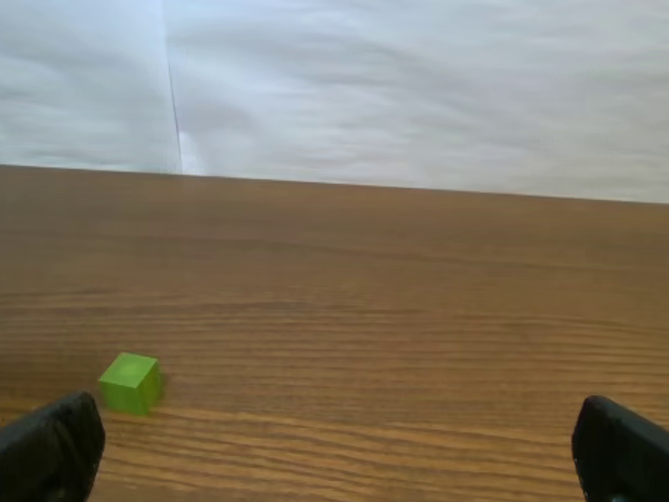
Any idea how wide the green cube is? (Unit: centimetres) 3.7 cm
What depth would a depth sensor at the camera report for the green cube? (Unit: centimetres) 29.5 cm
